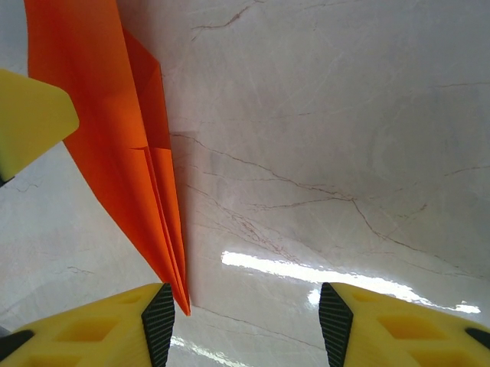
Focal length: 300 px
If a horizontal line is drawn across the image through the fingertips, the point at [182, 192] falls above it.
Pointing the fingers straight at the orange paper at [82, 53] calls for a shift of 7.7cm to the left and 6.6cm up.
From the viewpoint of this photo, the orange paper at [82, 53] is 14.0cm away.
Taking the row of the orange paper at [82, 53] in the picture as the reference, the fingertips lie below it.
